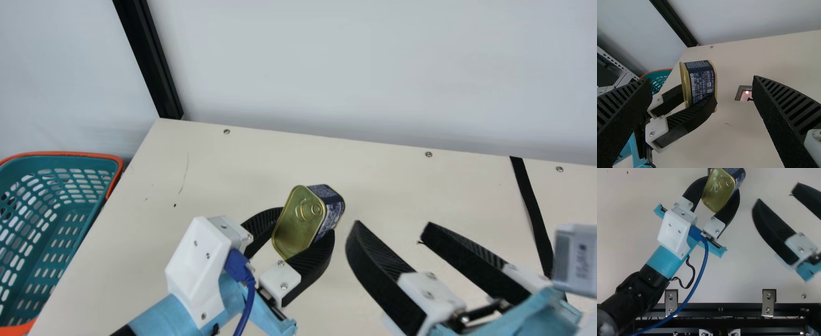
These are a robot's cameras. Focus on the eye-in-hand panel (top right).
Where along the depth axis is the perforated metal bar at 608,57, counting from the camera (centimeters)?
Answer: 112.6 cm.
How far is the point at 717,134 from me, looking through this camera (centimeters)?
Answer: 39.6 cm.
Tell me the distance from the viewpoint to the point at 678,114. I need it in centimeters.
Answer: 22.9 cm.
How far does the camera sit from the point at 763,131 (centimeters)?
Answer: 33.9 cm.
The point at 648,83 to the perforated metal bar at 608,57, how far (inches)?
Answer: 48.9 in.
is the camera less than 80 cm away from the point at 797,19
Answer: Yep.
